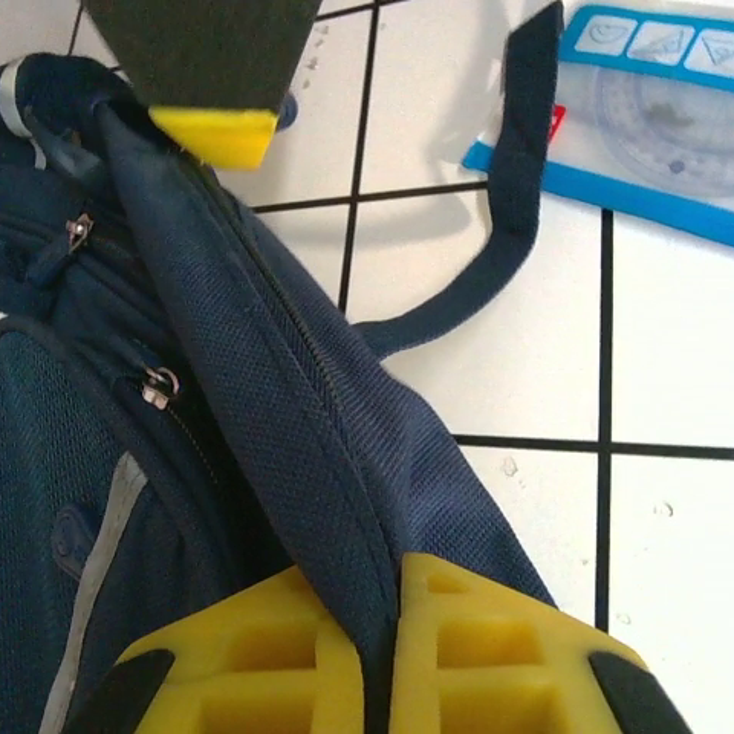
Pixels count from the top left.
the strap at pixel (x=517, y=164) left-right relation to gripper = right
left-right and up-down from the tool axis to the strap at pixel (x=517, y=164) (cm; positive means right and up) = (6, 4)
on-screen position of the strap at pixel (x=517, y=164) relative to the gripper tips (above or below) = above
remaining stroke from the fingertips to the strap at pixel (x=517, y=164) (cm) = 17
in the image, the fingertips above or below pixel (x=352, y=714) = above
